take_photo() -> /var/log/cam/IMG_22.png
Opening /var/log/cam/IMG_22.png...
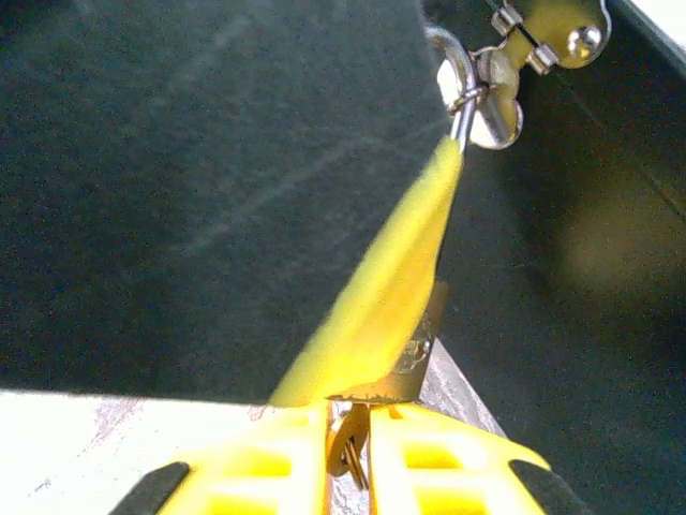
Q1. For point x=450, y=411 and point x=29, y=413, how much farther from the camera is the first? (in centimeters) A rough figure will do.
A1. I'd say 4 centimetres.

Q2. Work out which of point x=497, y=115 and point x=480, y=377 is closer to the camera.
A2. Point x=497, y=115 is nearer.

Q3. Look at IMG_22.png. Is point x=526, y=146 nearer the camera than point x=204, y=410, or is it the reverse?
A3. Point x=526, y=146 sits closer.

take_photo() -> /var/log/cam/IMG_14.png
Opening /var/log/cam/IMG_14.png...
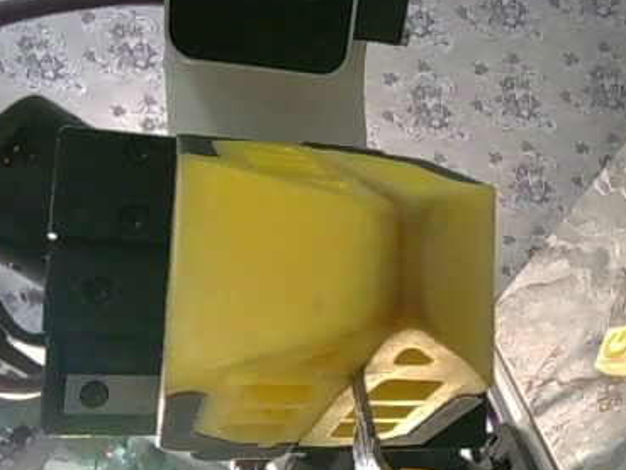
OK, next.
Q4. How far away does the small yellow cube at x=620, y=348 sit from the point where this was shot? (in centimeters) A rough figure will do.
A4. 40 centimetres.

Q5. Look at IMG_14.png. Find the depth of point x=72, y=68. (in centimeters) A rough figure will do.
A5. 63 centimetres.

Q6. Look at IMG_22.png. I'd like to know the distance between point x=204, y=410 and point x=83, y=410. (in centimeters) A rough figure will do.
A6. The distance is about 4 centimetres.

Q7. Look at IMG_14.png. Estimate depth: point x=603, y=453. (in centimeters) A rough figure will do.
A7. I'd say 38 centimetres.

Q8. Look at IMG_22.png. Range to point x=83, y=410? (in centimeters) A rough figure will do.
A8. Point x=83, y=410 sits about 14 centimetres away.

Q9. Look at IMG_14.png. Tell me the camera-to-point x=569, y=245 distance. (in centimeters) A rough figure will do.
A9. Estimated at 57 centimetres.

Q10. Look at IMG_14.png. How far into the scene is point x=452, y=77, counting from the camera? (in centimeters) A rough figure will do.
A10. Looks like 61 centimetres.

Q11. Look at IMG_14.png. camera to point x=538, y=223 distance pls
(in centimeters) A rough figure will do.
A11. 63 centimetres from the camera.

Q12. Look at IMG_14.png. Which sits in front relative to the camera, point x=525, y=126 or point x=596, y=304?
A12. The closer one is point x=596, y=304.

